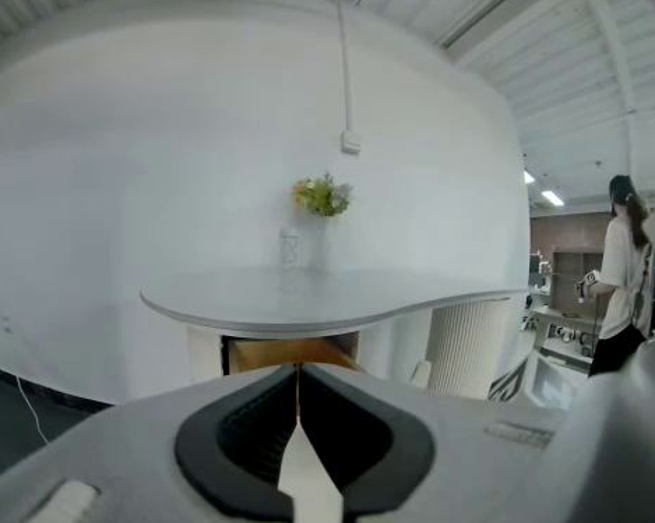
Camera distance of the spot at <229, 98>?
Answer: Roughly 0.712 m.
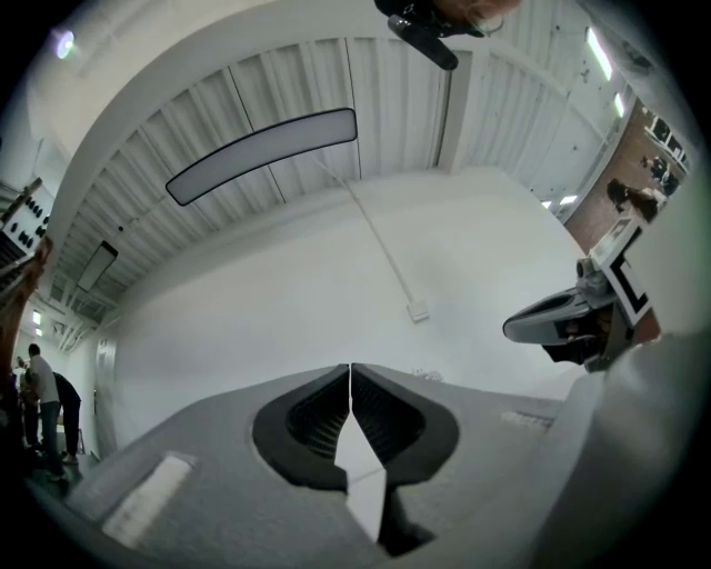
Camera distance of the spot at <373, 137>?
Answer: Roughly 1.128 m.
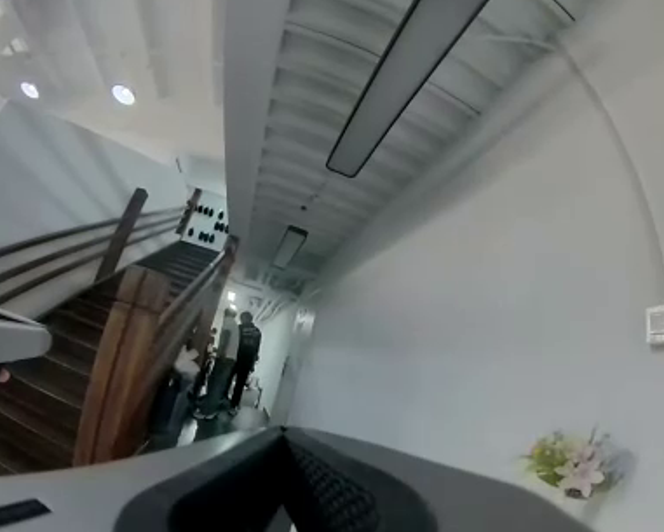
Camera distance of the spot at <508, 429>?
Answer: Roughly 0.674 m.
